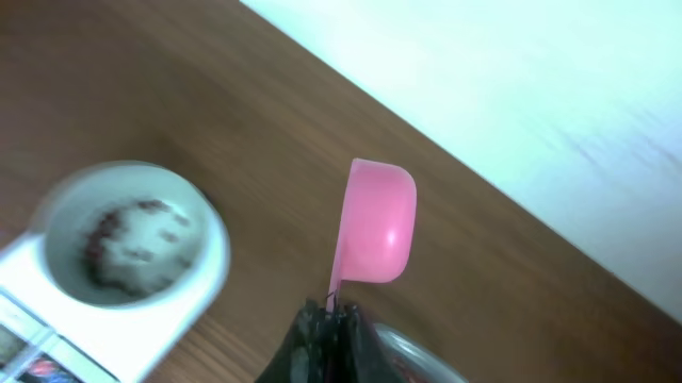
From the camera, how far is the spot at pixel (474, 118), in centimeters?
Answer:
49.0 centimeters
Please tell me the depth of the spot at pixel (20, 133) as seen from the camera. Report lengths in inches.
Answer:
13.9 inches
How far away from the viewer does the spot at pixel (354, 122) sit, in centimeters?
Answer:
50.6 centimeters
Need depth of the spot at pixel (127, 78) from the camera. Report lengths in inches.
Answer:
16.4 inches
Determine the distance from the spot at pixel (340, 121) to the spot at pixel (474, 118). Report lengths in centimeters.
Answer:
19.1 centimeters
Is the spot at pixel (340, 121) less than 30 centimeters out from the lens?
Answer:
Nope
